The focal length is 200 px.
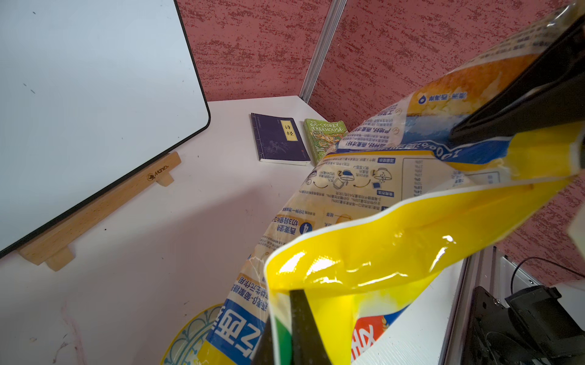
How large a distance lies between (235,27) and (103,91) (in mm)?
382

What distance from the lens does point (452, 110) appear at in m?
0.155

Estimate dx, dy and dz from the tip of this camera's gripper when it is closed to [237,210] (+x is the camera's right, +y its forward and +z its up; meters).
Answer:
(-0.096, 0.277, 0.001)

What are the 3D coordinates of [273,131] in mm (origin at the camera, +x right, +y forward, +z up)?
(-46, 563, 127)

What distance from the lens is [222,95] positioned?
0.615 metres

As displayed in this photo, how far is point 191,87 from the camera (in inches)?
14.61

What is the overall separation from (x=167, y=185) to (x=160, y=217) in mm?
61

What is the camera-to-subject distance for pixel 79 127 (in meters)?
0.232

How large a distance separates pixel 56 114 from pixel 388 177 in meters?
0.328

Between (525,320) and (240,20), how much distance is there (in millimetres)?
754

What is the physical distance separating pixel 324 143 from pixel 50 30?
1.646 ft

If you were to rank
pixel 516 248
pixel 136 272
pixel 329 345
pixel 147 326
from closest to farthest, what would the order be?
pixel 329 345 < pixel 147 326 < pixel 136 272 < pixel 516 248

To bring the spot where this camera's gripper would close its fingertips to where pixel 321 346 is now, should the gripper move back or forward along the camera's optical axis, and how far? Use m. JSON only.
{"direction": "back", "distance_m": 0.033}

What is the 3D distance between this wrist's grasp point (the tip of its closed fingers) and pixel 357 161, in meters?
0.114

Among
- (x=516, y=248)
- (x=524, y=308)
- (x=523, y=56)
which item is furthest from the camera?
(x=516, y=248)

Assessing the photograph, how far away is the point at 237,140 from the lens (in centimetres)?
50.3

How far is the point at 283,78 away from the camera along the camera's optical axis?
73.5 cm

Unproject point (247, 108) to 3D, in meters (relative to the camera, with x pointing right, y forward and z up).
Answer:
(-0.128, 0.618, 0.204)

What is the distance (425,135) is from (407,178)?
3.9cm

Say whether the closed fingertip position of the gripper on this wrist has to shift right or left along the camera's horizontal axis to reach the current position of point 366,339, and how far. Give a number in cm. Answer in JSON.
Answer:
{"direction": "right", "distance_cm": 5.1}

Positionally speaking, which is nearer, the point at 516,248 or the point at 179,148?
the point at 179,148

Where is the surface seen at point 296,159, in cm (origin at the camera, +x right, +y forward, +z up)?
(1.6, 51.3, 4.9)

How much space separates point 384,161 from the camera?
159mm

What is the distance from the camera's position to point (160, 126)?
32.3cm

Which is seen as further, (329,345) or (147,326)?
(147,326)

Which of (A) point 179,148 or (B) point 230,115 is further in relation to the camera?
(B) point 230,115

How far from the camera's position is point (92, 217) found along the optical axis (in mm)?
236
